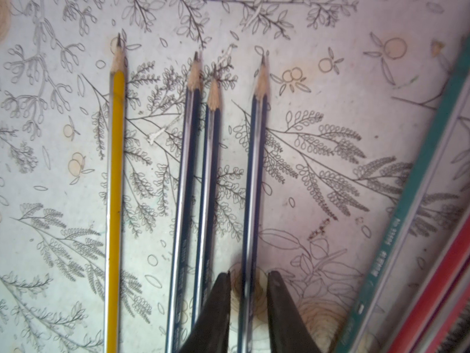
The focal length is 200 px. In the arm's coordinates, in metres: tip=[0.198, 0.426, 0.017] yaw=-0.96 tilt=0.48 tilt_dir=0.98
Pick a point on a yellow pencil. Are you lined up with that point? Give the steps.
Yellow pencil: at (115, 184)
Going straight down, the gripper lands at: (249, 284)
Offset right in the image ≈ -0.072 m
Offset up in the image ≈ 0.045 m
Image right, in the arm's axes = (cos(yaw), sin(yaw)) = (cos(-0.96), sin(-0.96)) = (0.574, -0.819)
Image up, in the arm's axes = (-sin(yaw), cos(yaw)) = (0.819, 0.574)
Move = offset right * image right + offset up * image up = -0.072 * (0.574, -0.819) + 0.045 * (0.819, 0.574) = (-0.004, 0.085) m
New position = tip + move = (0.198, 0.426) + (-0.004, 0.085) = (0.194, 0.511) m
Distance to move = sqrt((-0.004)^2 + 0.085^2) = 0.085 m
Lined up (within 0.02 m)? 0.085 >= 0.02, so no
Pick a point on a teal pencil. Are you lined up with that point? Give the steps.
Teal pencil: at (427, 171)
Going straight down, the gripper lands at: (249, 284)
Offset right in the image ≈ 0.071 m
Offset up in the image ≈ 0.051 m
Image right, in the arm's axes = (cos(yaw), sin(yaw)) = (cos(-0.96), sin(-0.96)) = (0.574, -0.819)
Image up, in the arm's axes = (-sin(yaw), cos(yaw)) = (0.819, 0.574)
Move = offset right * image right + offset up * image up = 0.071 * (0.574, -0.819) + 0.051 * (0.819, 0.574) = (0.083, -0.029) m
New position = tip + move = (0.198, 0.426) + (0.083, -0.029) = (0.281, 0.397) m
Distance to move = sqrt(0.083^2 + (-0.029)^2) = 0.088 m
Lined up (within 0.02 m)? 0.088 >= 0.02, so no
